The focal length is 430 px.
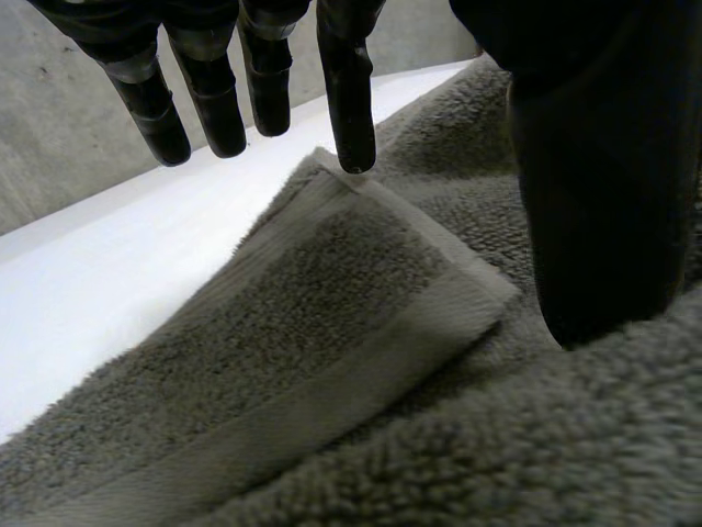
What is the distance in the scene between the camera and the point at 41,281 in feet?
1.056

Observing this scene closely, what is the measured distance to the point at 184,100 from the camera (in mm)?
635

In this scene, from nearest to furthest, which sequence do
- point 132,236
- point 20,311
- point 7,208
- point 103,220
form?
point 20,311 < point 132,236 < point 103,220 < point 7,208

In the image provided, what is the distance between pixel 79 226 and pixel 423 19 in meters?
0.935

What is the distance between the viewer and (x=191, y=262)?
0.273 meters

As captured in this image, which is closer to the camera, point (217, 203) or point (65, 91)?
point (217, 203)

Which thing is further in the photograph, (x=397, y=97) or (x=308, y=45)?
(x=308, y=45)

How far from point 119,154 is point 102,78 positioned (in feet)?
0.313

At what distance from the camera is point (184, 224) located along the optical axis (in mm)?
345

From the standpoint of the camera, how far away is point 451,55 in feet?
3.759

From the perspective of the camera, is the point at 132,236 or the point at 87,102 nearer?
the point at 132,236

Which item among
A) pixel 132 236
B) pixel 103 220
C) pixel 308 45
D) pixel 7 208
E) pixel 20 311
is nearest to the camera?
pixel 20 311

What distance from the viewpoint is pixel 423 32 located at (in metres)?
1.044

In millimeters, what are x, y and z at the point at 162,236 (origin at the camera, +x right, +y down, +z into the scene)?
(-148, -24, 335)

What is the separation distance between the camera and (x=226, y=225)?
31.6 centimetres

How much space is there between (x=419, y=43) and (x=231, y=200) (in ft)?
2.852

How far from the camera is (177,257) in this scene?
28.8 centimetres

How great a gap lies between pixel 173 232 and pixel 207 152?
0.322m

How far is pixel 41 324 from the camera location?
254 millimetres

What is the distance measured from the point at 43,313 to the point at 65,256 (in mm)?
112

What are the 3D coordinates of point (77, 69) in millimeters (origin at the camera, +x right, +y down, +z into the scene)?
(-342, -246, 532)

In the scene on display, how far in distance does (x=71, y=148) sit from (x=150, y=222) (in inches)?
10.33

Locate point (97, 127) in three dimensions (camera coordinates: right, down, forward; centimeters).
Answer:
(-33.3, -18.2, 55.7)
